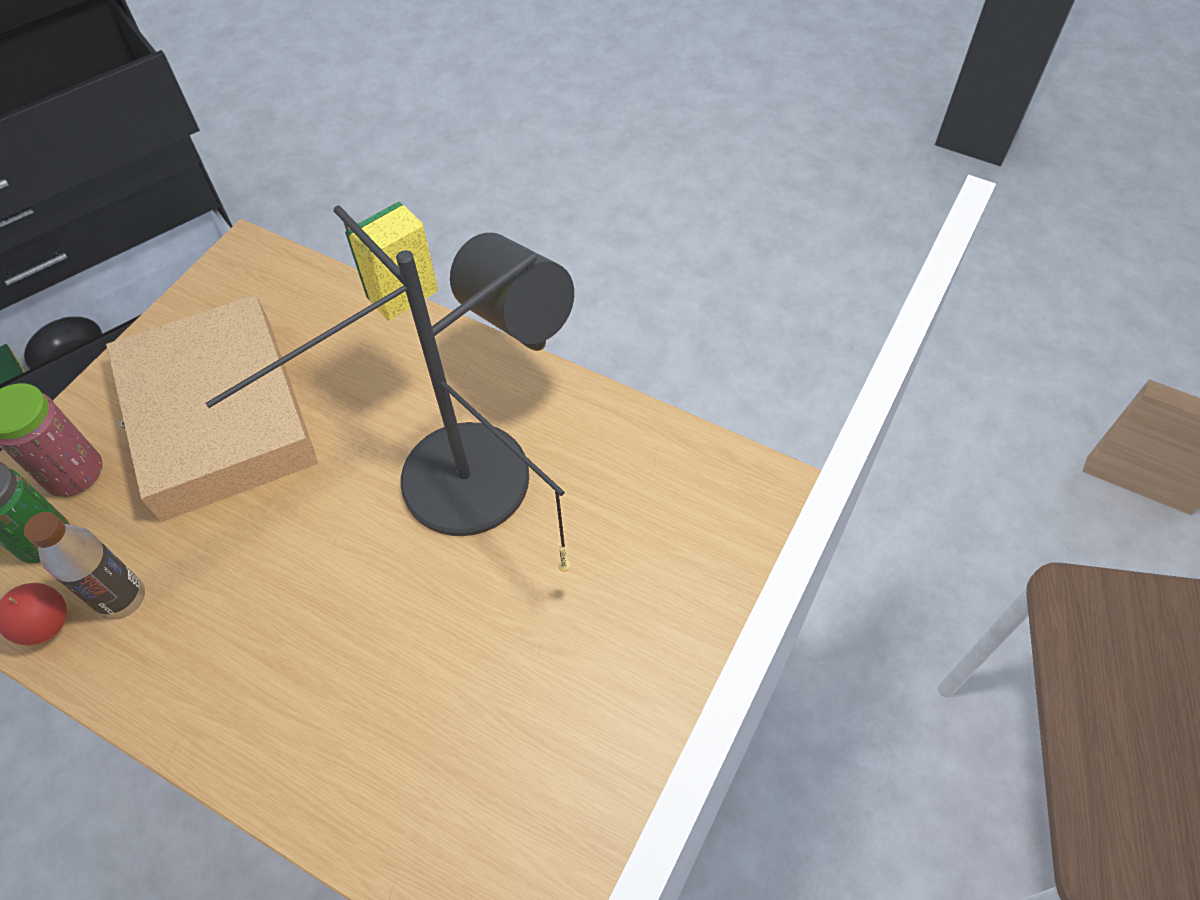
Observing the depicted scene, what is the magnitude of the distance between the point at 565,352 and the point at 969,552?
90.5cm

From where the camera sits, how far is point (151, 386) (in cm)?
106.5

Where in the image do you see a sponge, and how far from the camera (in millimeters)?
(392, 239), 831 millimeters

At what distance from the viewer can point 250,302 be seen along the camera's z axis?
3.703ft

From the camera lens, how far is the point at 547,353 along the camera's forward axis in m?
1.149

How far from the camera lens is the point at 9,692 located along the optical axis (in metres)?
1.662

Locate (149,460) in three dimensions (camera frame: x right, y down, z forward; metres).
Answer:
(-0.482, 0.011, 1.013)

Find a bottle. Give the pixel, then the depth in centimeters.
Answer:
[85,566], 88.9 centimeters

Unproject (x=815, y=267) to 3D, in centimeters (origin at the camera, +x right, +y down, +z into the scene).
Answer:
(49.0, -41.5, 215.5)

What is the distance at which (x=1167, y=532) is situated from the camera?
1.786 meters

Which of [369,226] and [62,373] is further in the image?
[62,373]

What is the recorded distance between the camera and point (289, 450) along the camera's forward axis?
1030 mm

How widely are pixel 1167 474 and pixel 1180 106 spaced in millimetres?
1224

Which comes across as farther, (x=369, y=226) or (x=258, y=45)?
(x=258, y=45)

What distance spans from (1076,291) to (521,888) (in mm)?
1851

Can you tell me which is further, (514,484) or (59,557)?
(514,484)

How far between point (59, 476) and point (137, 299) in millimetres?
1259

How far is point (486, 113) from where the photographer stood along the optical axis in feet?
8.064

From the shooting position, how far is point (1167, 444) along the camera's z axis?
1694mm
